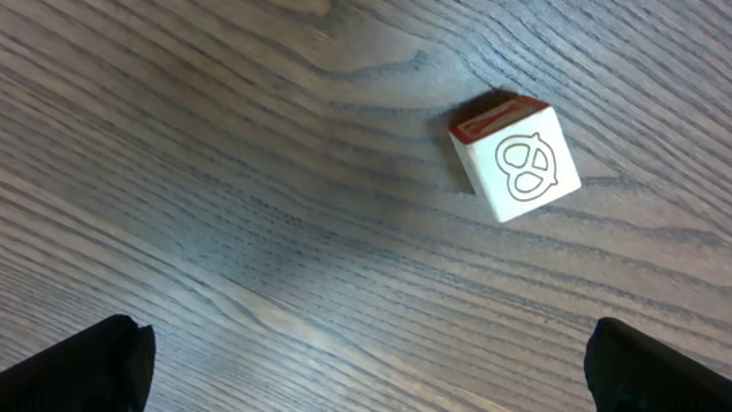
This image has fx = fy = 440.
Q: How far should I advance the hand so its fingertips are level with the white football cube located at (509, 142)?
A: Roughly 2.4 in
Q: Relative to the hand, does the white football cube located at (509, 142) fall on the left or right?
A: Right
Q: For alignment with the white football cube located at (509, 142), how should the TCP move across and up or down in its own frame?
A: Right by 2.0 in, then up by 1.0 in
